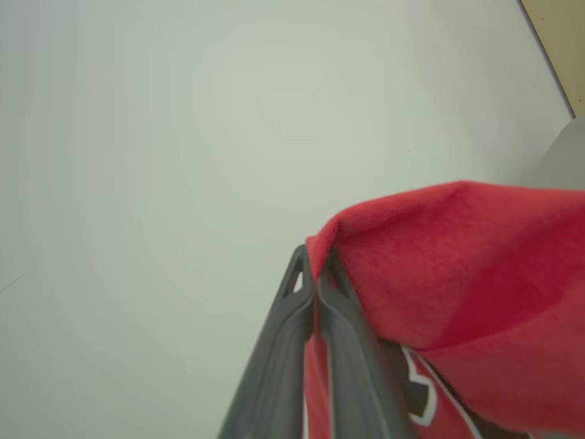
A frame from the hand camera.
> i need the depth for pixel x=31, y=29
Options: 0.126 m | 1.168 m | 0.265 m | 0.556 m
0.556 m
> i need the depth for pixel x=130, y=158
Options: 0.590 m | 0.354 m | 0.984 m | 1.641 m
0.590 m
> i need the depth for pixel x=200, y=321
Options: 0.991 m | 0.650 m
0.650 m
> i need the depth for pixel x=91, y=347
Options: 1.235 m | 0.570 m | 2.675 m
0.570 m
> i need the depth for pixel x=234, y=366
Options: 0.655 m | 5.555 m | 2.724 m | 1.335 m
0.655 m
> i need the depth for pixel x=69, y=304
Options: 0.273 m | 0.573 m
0.573 m
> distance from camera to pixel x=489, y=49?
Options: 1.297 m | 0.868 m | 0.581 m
1.297 m
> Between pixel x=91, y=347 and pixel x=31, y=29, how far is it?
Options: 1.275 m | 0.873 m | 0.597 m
0.597 m
